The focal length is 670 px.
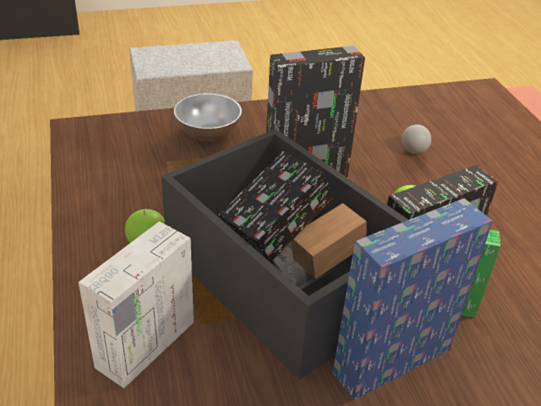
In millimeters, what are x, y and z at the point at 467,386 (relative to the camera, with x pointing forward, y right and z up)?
(1053, 310, -290)

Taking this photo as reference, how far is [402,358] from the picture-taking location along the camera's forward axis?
1.03m

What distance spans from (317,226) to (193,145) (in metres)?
0.53

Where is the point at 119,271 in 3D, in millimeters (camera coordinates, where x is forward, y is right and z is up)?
(946, -214, -98)

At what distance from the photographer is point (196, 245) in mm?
1156

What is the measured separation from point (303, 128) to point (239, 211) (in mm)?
337

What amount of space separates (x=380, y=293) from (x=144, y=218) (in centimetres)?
51.7

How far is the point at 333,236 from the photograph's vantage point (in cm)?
108.5

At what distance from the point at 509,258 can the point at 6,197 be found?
1.85 metres

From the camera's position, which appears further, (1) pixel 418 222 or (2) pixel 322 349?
(2) pixel 322 349

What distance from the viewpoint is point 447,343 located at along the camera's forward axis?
1087 mm

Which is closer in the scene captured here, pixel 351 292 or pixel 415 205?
pixel 351 292

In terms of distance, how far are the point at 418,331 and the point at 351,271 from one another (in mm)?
175

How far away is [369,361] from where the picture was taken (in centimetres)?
97.8

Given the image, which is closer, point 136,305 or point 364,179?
point 136,305

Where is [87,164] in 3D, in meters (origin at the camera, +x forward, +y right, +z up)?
(1.465, -0.401, 0.084)

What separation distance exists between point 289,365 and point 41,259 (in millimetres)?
1402

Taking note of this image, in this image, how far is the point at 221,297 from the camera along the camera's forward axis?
115.5cm

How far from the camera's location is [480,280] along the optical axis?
1112mm

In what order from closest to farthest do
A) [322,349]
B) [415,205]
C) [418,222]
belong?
[418,222] < [322,349] < [415,205]

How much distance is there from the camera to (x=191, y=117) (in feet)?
5.25

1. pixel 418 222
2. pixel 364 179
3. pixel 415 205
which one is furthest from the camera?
pixel 364 179

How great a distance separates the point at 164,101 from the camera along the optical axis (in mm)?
2513
